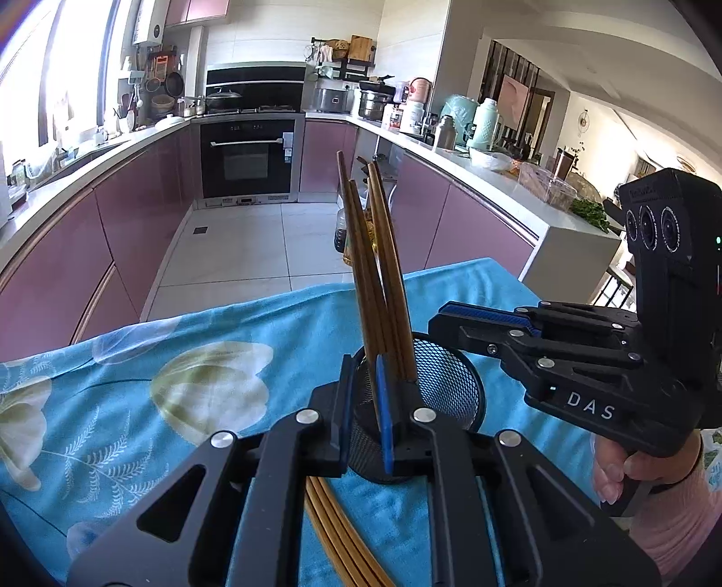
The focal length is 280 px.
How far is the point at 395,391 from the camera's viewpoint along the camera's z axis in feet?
0.306

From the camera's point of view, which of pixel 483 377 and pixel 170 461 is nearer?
pixel 170 461

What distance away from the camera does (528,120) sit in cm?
299.5

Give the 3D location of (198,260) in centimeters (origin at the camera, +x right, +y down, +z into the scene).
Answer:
(-101.5, -18.9, 148.8)

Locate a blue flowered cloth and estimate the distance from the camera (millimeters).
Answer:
(181,361), 233 millimeters

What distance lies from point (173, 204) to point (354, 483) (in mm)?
1956

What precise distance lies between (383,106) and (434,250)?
128.2cm

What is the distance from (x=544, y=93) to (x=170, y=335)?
5.049m

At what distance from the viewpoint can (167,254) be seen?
4.624 ft

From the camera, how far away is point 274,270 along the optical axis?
154.2cm

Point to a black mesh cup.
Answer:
(451, 389)

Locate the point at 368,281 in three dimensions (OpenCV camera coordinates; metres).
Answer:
(0.003, -0.006, 0.165)

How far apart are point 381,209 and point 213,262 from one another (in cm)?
163.0

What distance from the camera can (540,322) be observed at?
0.133 meters

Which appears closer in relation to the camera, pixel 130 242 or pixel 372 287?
pixel 372 287

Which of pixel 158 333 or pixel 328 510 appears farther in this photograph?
pixel 158 333

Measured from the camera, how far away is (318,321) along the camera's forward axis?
0.308m

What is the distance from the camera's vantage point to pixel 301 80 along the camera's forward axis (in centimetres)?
188.1

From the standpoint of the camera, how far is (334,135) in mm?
1953
